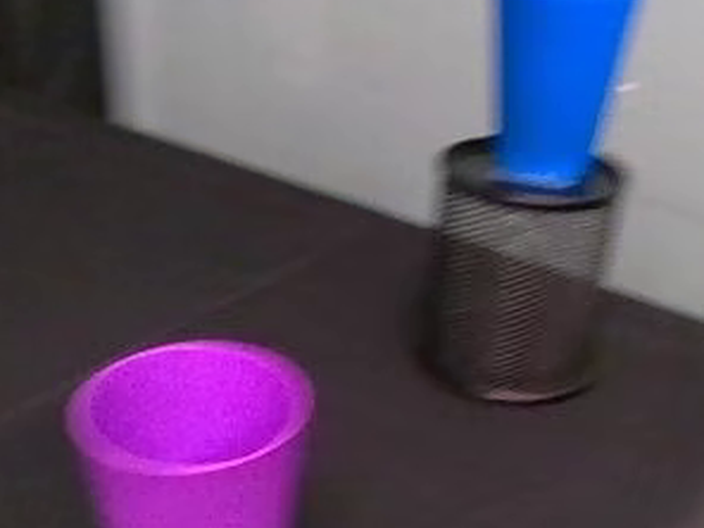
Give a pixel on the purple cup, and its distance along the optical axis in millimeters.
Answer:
[191, 481], 238 millimeters

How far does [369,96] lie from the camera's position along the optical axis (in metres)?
0.929

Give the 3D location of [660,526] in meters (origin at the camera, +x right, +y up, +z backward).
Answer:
(0.116, -0.099, -0.346)

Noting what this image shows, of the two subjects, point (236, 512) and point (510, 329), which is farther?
point (510, 329)

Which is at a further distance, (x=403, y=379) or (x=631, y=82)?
(x=631, y=82)

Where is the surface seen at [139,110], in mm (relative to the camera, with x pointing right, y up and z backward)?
(-263, 191, -1177)

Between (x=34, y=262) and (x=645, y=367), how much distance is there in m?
0.329

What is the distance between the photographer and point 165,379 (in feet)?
0.958

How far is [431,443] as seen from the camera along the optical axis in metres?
0.389

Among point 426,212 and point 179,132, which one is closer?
point 426,212

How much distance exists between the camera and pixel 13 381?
16.43 inches

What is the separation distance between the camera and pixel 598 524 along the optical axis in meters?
0.346

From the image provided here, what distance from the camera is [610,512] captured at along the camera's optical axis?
1.160 feet

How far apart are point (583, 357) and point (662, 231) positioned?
1.268 ft

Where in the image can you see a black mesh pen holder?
(526, 300)

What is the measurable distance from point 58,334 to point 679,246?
0.521 m

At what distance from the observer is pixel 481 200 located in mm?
386

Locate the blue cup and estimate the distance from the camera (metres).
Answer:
(560, 77), 0.381 metres

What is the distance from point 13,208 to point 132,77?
2.000 ft

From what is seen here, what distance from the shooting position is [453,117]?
0.873 m
